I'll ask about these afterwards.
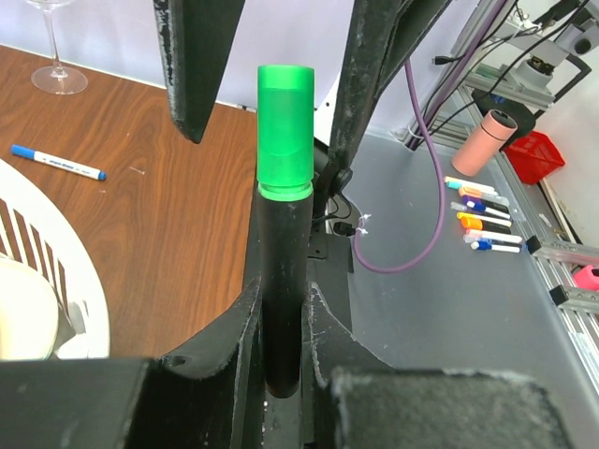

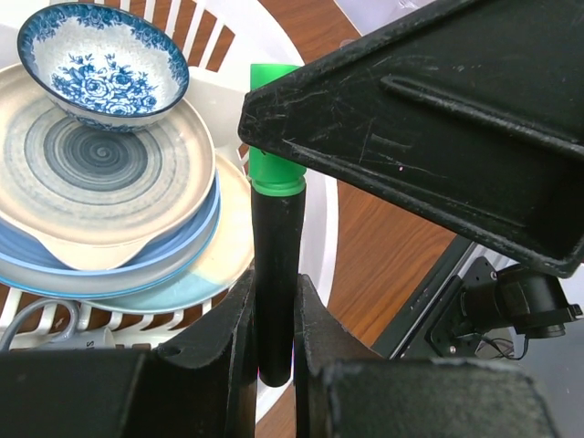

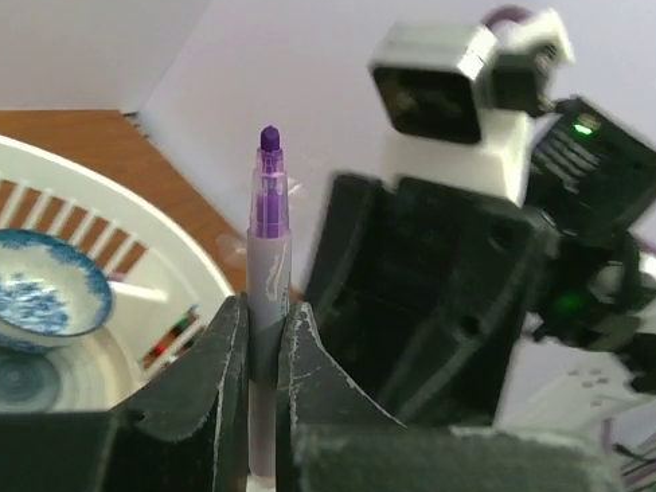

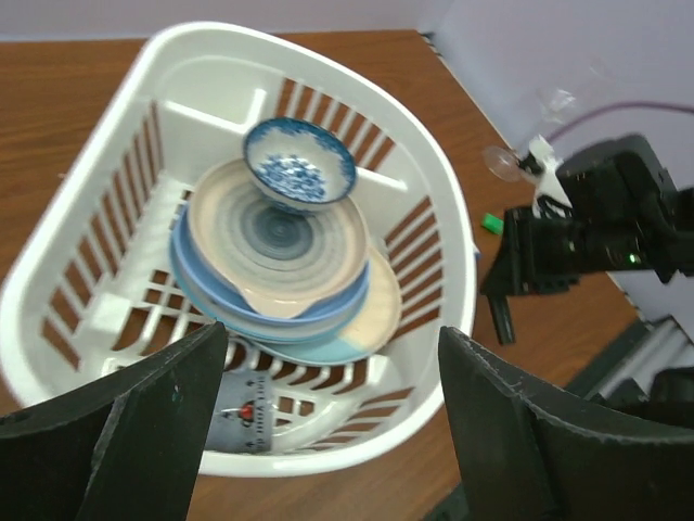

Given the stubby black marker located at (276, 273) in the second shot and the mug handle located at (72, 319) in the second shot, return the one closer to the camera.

the stubby black marker

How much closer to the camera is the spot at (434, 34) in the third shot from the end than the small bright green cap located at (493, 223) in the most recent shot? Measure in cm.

59.2 cm

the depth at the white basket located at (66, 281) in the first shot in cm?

29.8 cm

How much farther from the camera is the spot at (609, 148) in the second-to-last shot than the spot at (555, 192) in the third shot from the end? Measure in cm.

15.9 cm

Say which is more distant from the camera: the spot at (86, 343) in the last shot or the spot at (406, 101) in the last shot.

the spot at (406, 101) in the last shot

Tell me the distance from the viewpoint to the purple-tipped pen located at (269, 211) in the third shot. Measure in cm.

11.0 cm

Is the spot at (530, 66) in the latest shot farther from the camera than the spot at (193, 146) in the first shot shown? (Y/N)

Y

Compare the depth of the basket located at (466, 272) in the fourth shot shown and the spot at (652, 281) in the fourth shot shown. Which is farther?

the spot at (652, 281) in the fourth shot shown

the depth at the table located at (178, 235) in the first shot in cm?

49.7 cm

